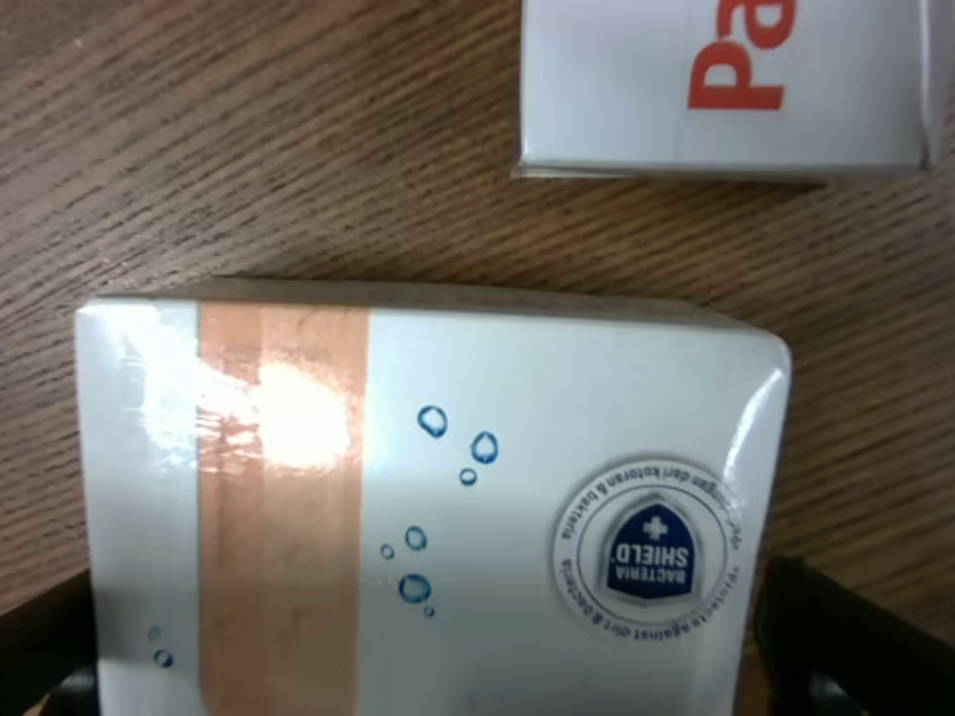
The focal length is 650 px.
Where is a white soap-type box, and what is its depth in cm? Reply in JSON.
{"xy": [438, 500], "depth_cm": 7.2}
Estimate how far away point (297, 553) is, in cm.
7.4
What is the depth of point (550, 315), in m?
0.072
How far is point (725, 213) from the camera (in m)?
0.101
